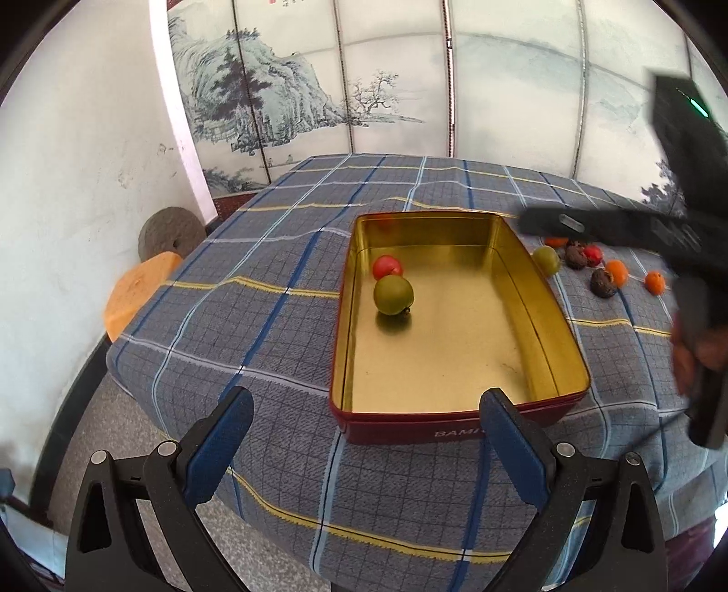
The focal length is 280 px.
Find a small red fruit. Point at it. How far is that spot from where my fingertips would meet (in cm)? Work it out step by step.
Where the fingertips would meet: pixel (364, 381), depth: about 13.1 cm
Small red fruit: pixel (387, 267), depth: about 26.7 cm
Ahead = object depth - fingertip depth = 26.7 - 13.1 = 13.6 cm
Right of the fingertips: about 2.2 cm
Down from the fingertips: about -7.4 cm
Distance = sqrt(ahead^2 + right^2 + down^2) = sqrt(13.6^2 + 2.2^2 + (-7.4)^2) = 15.6 cm
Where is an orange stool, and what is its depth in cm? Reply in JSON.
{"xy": [137, 292], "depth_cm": 61.8}
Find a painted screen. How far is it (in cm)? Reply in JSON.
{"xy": [364, 91], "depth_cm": 89.1}
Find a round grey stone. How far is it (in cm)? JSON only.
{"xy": [171, 232], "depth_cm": 124.7}
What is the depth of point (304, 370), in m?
0.224
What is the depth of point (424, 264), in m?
0.307
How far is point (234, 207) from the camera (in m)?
1.529
